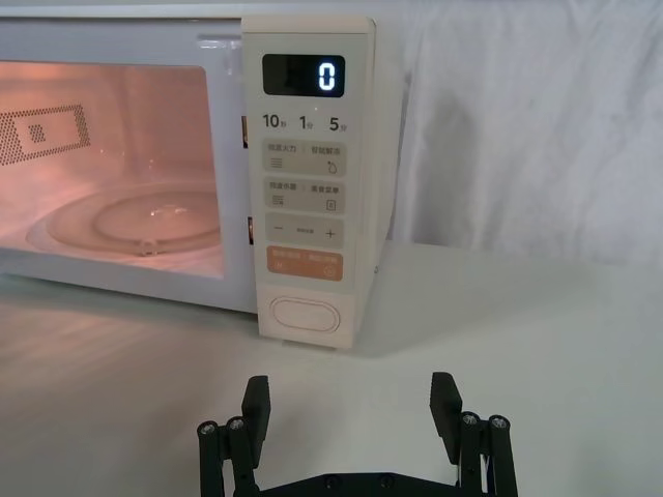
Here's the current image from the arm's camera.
what is distance of the button to the camera
Roughly is fine. Tell me briefly. Roughly 326 millimeters.
